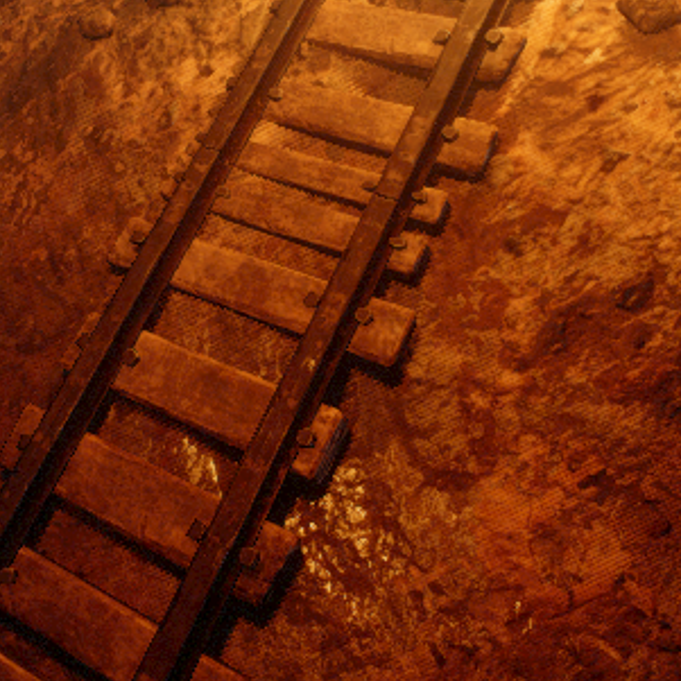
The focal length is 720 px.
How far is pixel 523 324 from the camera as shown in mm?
2464

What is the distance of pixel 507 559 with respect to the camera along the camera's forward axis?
222cm

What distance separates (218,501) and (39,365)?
3.22ft

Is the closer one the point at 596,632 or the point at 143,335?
the point at 596,632

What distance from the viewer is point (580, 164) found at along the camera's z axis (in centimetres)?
260

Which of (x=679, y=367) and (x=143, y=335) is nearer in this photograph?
(x=679, y=367)

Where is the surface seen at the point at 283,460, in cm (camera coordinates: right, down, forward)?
(-19, 38, 229)

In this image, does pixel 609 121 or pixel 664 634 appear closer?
pixel 664 634

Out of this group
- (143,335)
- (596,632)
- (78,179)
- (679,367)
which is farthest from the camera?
(78,179)

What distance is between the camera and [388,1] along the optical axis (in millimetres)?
3036

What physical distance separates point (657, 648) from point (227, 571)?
1215 mm

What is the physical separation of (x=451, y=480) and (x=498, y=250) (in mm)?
825

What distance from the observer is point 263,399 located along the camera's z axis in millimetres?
2392

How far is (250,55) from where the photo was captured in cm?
295

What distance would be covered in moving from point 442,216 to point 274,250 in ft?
1.99

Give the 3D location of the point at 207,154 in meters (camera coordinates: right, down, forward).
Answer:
(-0.52, -0.71, 2.70)

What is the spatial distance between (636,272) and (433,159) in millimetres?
769

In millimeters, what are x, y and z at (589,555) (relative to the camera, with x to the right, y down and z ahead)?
(702, 622, 2216)

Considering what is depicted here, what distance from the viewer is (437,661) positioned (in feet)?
6.91

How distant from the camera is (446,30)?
2.81 m

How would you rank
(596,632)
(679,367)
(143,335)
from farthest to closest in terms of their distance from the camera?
1. (143,335)
2. (679,367)
3. (596,632)

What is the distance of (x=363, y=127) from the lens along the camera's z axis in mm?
2747

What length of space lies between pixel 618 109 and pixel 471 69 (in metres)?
0.53
